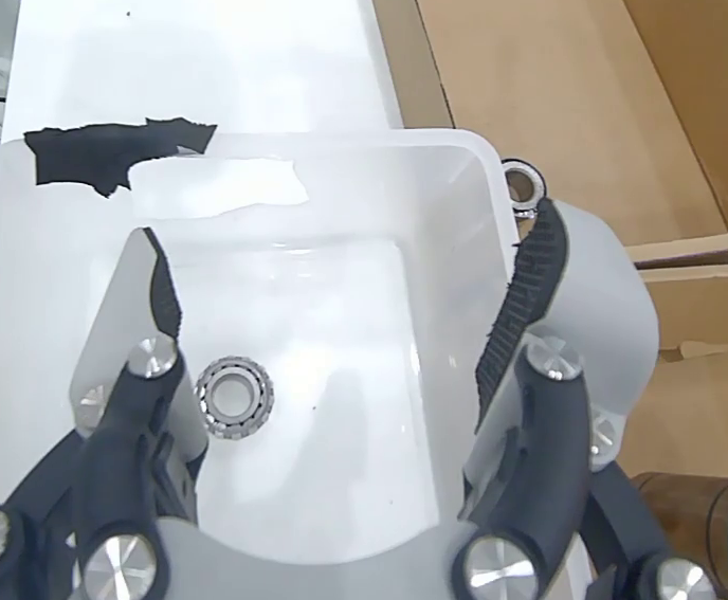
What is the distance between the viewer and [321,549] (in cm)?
24.3

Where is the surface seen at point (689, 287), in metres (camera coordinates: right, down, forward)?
(0.147, -0.006, 0.233)

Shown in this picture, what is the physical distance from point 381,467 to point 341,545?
0.04 meters

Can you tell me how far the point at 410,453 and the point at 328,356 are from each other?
61mm

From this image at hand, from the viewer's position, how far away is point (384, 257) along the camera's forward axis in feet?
0.91

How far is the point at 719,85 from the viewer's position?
30.8 centimetres

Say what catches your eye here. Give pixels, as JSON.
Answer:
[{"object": "ring bearing", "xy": [233, 399]}]

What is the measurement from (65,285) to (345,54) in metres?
0.21

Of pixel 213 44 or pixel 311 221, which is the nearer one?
pixel 311 221

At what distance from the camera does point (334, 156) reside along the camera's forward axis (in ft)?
0.63

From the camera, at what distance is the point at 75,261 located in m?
0.25

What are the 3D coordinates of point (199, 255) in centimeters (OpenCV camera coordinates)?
(-8.8, -2.3, 26.1)

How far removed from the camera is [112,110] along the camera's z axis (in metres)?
0.27

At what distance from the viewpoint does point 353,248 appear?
0.903ft

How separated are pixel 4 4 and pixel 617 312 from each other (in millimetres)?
617

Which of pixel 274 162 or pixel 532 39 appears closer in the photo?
pixel 274 162

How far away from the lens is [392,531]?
250 millimetres

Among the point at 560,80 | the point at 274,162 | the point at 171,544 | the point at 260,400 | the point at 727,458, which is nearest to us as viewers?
the point at 171,544
